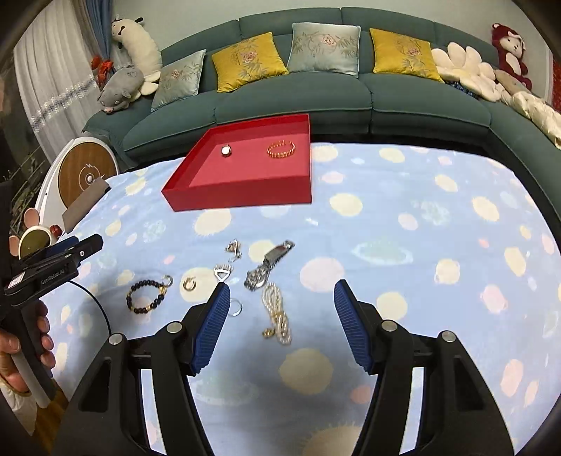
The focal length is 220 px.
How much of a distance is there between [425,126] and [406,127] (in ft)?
0.319

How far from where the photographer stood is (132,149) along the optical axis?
1.026 m

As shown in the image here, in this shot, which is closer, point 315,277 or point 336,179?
point 315,277

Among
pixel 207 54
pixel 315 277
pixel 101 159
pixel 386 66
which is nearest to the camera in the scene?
pixel 315 277

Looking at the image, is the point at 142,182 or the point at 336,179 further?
the point at 142,182

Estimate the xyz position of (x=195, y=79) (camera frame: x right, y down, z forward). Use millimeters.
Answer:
(-548, -945, 1061)

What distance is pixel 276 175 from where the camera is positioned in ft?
1.202

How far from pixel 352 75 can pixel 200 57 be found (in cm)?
99.7

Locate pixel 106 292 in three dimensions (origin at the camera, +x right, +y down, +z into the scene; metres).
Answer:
(-0.286, 0.106, 0.255)

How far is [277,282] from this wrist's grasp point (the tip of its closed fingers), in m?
0.107

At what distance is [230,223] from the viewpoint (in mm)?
306

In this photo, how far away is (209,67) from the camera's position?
110.2 cm

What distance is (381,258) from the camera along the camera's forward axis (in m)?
0.228

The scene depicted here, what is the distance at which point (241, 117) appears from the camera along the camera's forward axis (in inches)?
33.85

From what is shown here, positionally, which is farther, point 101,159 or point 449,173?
point 101,159

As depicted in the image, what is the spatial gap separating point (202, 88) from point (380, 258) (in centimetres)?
150.5

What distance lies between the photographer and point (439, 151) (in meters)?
0.349

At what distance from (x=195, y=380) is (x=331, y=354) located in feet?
0.458

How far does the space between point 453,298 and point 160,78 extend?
1896 millimetres

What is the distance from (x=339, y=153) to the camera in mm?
380

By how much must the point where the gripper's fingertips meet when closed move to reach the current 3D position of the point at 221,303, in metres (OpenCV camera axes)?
(-0.031, 0.002, -0.028)

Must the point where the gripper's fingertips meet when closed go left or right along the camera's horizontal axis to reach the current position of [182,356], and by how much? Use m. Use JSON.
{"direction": "left", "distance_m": 0.036}

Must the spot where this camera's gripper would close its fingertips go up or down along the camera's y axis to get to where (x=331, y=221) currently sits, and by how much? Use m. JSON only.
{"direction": "up", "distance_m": 0.044}

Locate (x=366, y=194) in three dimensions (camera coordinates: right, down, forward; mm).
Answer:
(126, -48, 298)

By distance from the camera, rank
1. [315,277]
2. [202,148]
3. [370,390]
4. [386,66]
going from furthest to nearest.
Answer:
[386,66] > [202,148] > [315,277] > [370,390]

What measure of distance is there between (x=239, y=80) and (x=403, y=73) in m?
0.929

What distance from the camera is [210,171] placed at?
0.414m
